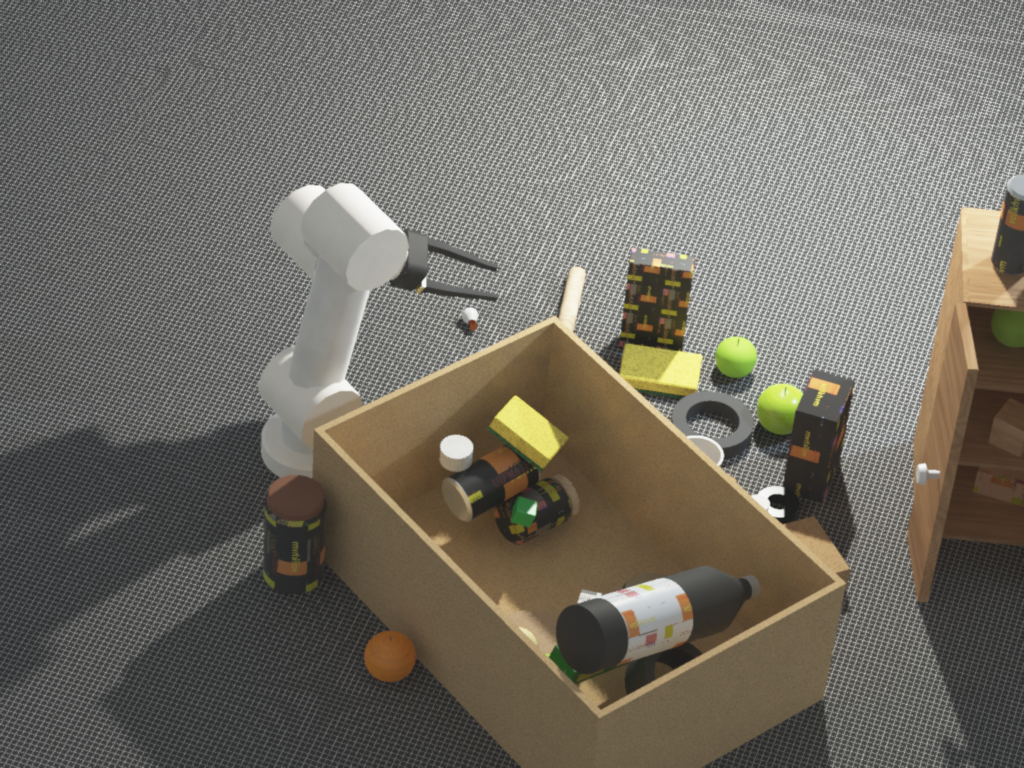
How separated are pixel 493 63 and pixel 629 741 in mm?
1531

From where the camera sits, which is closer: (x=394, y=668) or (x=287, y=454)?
(x=394, y=668)

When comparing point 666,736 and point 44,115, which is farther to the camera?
point 44,115

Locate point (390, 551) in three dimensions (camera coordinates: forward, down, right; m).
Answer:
(4.404, 0.217, -0.157)

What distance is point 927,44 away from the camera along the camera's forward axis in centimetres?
550.0

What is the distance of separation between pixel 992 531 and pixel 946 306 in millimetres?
337

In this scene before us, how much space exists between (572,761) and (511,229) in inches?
44.38

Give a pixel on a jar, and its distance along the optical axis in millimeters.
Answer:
(549, 509), 4599 millimeters

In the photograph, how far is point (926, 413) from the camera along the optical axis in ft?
15.39

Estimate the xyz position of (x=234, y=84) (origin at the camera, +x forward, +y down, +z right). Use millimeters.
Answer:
(5307, -467, -432)

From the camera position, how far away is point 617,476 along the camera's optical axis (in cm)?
465.1

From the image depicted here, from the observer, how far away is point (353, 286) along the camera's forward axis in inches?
176.19

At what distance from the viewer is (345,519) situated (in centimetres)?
447.6

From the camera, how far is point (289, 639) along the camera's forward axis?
4.47 meters

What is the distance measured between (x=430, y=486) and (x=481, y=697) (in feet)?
1.38

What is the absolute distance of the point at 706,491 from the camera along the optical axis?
14.692 ft

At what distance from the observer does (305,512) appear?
174.35 inches

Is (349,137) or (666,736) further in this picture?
(349,137)
